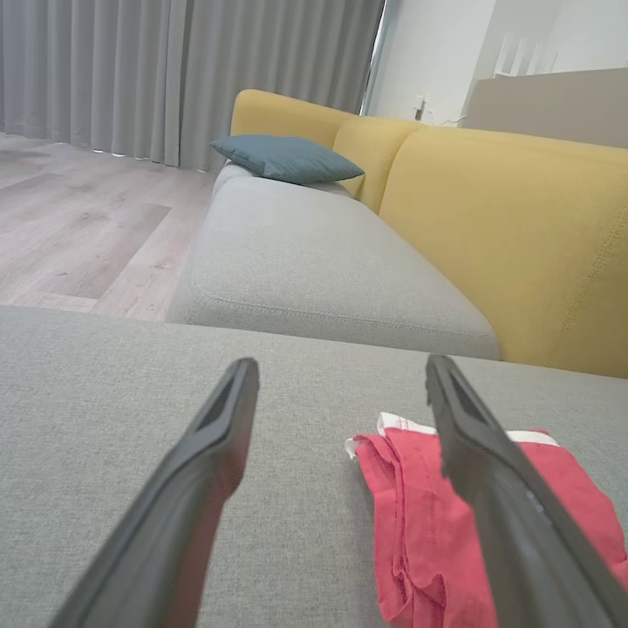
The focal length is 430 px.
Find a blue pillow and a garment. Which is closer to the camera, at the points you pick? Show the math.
Blue pillow: pixel (288, 158), depth ≈ 163.2 cm
Garment: pixel (409, 515), depth ≈ 21.2 cm
Depths: 21.2 < 163.2
Closer: garment
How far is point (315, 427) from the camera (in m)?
0.329
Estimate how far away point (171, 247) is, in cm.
171.5
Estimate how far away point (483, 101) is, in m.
1.654
